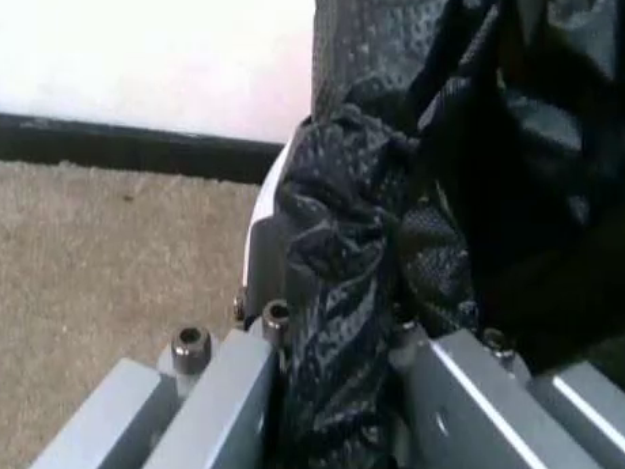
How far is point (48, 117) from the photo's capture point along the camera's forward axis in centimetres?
44.7

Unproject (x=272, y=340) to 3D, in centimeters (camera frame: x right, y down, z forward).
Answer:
(-0.8, 1.6, 9.1)

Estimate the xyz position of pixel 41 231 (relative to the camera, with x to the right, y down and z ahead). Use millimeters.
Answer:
(-292, -2, 447)

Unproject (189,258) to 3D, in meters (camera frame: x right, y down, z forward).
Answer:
(-0.138, 0.020, 0.480)

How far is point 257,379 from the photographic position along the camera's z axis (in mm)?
79

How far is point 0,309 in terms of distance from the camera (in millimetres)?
406

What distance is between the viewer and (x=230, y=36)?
1.333 ft

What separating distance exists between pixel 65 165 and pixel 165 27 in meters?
0.195

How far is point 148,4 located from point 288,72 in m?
0.143

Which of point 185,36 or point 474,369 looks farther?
point 185,36

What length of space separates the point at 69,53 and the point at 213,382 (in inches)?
16.36

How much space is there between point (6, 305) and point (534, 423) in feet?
1.569

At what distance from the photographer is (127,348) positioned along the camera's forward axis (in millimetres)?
423

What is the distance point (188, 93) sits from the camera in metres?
0.445

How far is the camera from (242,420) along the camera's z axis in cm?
7.4

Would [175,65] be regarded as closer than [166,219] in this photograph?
Yes

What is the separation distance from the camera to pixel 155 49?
0.407 m

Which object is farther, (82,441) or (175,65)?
(175,65)

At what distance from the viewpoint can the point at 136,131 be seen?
18.59 inches

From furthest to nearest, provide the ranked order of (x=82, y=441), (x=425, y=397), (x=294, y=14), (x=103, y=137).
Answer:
(x=103, y=137), (x=294, y=14), (x=425, y=397), (x=82, y=441)

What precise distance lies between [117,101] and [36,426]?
0.812ft

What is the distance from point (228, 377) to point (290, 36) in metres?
0.373

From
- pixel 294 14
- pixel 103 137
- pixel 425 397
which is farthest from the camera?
pixel 103 137
